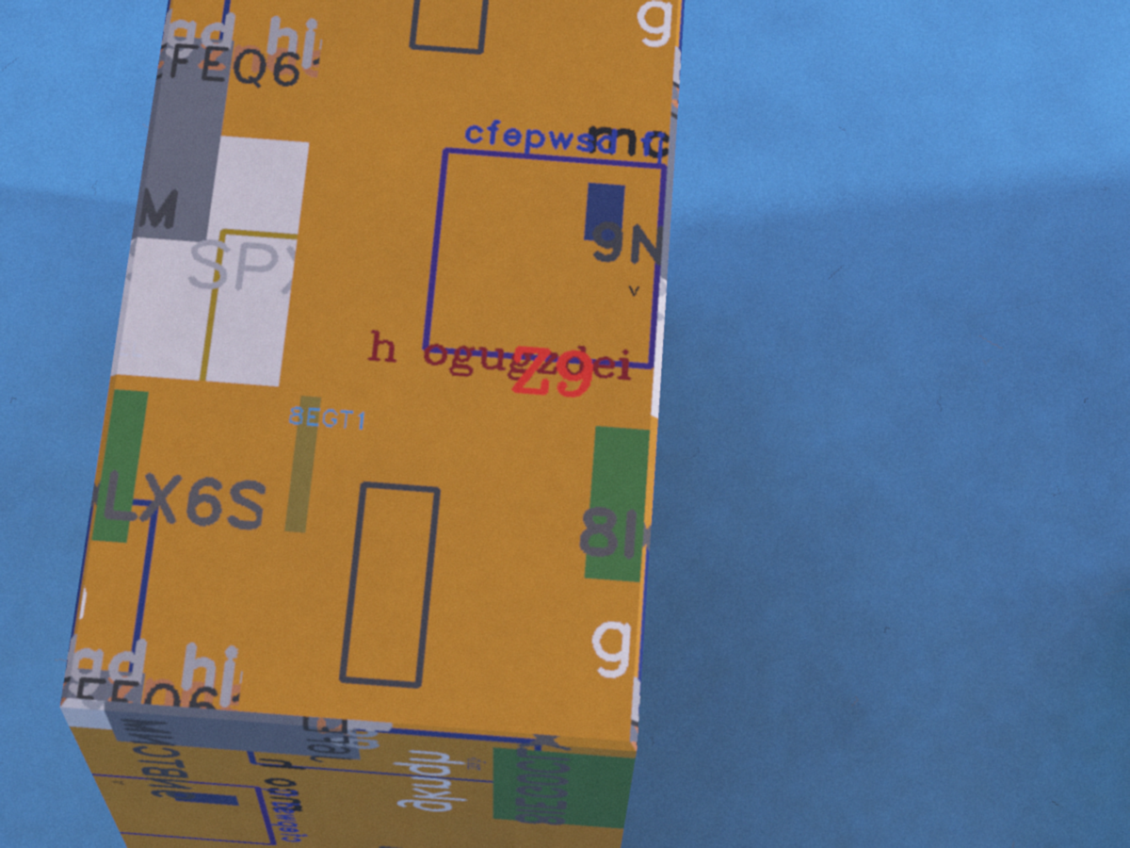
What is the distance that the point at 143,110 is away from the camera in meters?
0.55

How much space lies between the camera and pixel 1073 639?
51.3cm

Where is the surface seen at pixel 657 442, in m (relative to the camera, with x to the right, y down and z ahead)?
(0.018, 0.004, 0.527)

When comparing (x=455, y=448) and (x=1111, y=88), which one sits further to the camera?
(x=1111, y=88)

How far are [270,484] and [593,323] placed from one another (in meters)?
0.04

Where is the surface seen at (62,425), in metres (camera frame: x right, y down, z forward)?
(-0.097, 0.000, 0.525)

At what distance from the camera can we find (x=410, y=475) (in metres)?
0.30

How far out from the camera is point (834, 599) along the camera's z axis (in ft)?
1.69

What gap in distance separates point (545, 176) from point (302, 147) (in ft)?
0.09

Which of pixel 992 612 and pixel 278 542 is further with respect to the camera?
pixel 992 612

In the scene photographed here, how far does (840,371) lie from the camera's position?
534 mm

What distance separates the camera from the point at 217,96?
315 mm

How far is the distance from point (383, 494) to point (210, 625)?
23mm

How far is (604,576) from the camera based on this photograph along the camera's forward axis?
0.29m

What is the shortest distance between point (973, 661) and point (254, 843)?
21.2 centimetres

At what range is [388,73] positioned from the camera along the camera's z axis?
0.32 meters

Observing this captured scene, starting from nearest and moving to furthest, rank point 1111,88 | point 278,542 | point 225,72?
1. point 278,542
2. point 225,72
3. point 1111,88

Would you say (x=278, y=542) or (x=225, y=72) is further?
(x=225, y=72)

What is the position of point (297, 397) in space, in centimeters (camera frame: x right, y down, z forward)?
(-2.9, -0.3, 30.0)

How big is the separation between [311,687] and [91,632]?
0.079 feet

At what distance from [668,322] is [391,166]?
0.753 feet

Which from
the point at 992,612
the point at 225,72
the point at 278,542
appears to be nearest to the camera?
the point at 278,542

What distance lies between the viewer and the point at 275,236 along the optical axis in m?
0.31
